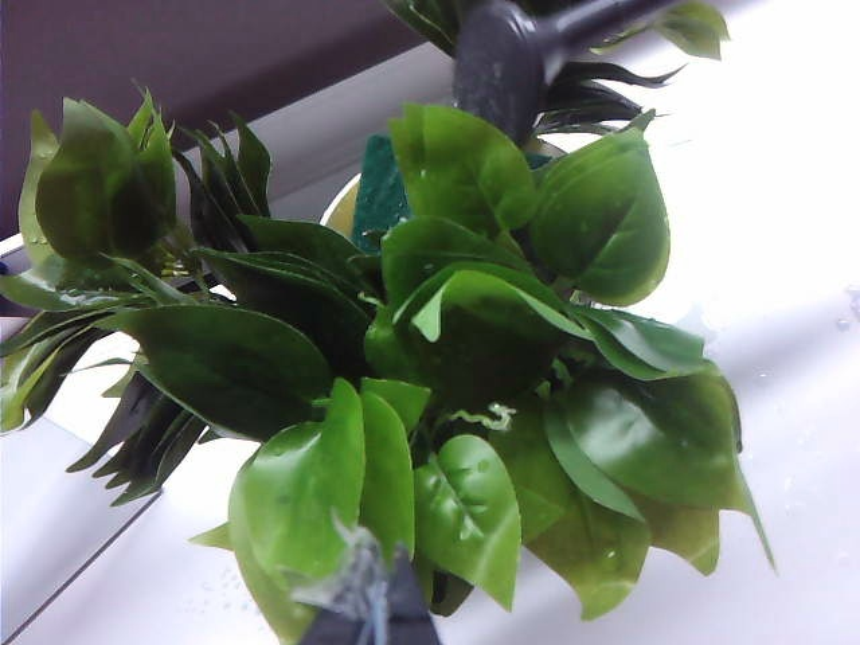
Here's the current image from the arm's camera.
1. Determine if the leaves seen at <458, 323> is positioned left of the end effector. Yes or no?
No
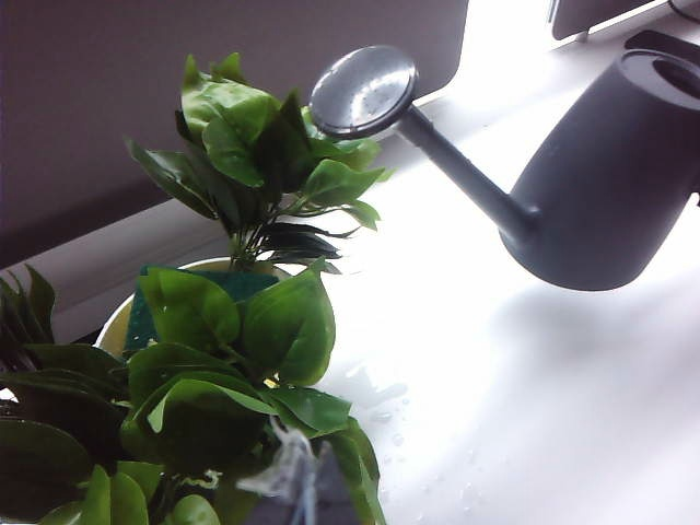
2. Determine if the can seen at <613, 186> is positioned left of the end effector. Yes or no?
No
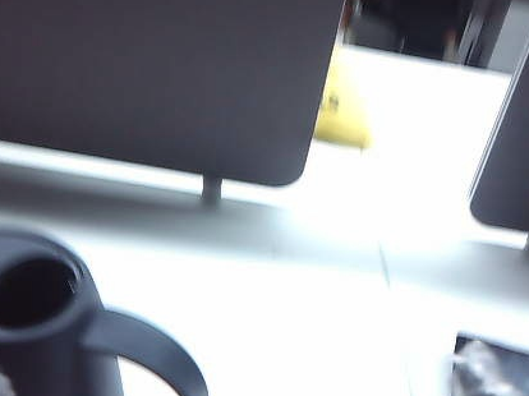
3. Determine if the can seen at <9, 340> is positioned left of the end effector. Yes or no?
Yes
